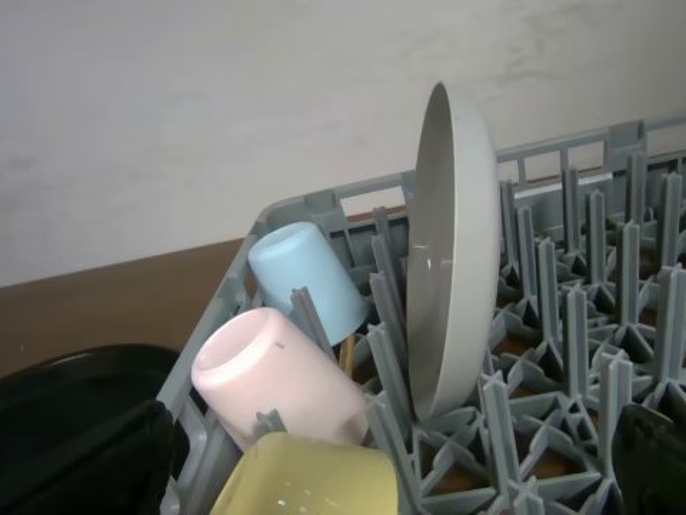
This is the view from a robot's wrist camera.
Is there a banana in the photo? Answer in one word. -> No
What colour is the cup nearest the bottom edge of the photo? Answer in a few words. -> Yellow
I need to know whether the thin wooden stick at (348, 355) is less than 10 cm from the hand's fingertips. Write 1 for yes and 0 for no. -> 0
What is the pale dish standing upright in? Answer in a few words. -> A grey plastic rack
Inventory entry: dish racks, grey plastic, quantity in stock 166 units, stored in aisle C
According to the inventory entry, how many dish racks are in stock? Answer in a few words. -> 166 units
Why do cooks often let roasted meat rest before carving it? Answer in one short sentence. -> Resting helps the meat keep more of its juices when it is cut.
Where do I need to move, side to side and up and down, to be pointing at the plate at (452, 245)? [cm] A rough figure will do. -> right by 2 cm and up by 0 cm
